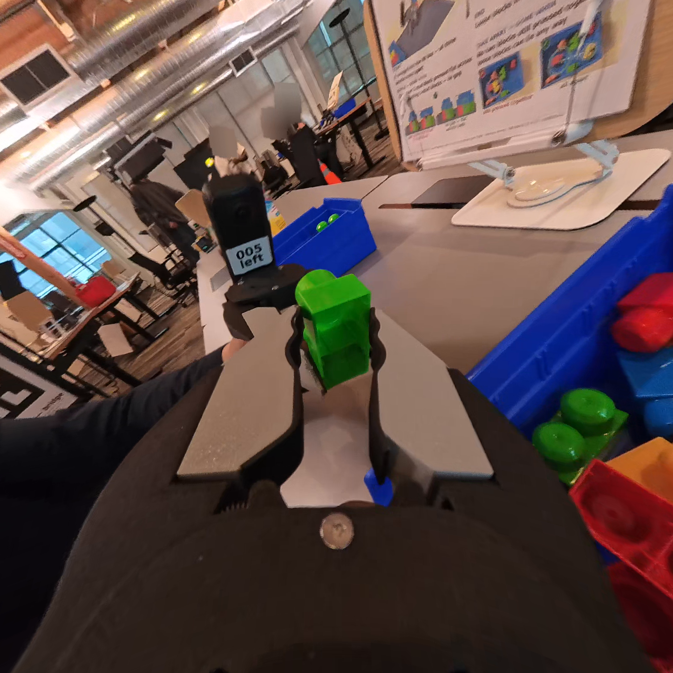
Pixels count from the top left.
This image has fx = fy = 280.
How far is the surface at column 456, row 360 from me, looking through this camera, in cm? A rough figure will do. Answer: 31 centimetres.
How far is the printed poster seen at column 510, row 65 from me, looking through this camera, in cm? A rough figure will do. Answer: 28 centimetres.
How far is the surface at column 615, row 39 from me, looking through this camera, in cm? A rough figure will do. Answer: 22 centimetres.
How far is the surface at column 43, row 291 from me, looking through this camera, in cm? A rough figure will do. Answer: 468 centimetres.
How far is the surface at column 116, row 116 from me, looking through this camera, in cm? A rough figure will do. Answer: 449 centimetres.
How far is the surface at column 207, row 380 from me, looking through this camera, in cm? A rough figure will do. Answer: 9 centimetres.
